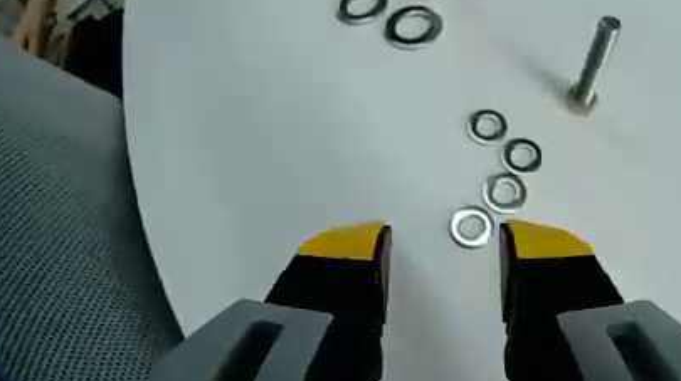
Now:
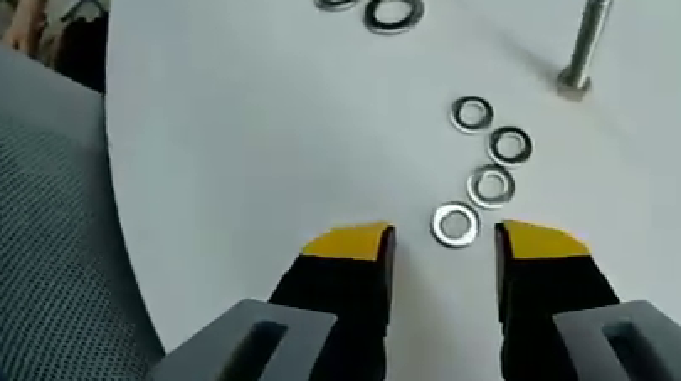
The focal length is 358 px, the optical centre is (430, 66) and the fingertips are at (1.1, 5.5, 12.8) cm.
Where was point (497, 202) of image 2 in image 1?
[510, 207]
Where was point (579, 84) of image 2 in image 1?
[586, 101]
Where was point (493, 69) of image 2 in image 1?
[508, 85]
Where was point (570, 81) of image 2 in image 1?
[579, 97]
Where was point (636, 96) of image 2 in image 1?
[640, 111]
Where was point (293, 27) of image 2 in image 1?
[313, 39]
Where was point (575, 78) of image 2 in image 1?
[584, 94]
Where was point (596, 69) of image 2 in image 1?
[603, 86]
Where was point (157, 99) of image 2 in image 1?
[177, 107]
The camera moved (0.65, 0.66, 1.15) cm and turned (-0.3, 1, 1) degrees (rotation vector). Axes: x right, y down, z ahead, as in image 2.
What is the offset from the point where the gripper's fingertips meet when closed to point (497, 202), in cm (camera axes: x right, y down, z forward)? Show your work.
In image 1: (510, 207)
Lens distortion: small
Without the rotation = (510, 207) rotated by (0.3, -1, -1) degrees = (506, 203)
Shift in x = 506 - 497 = 9 px, too small to triangulate
Estimated depth ≈ 13.5 cm
Right of the camera ≈ 2.7 cm
Down from the camera ≈ 5.5 cm
Offset = (right, down, depth) - fingertips = (2.7, 5.5, 13.5) - (1.1, 5.5, 12.8) = (1.6, 0.0, 0.7) cm
Between the fingers? maybe
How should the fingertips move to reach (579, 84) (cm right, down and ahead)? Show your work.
In image 1: (586, 101)
Lens distortion: too large to triangulate
Estimated depth ≈ 15.6 cm
Right of the camera ≈ 6.9 cm
Down from the camera ≈ 0.8 cm
Offset = (right, down, depth) - fingertips = (6.9, 0.8, 15.6) - (1.1, 5.5, 12.8) = (5.8, -4.7, 2.8) cm
Between the fingers? no
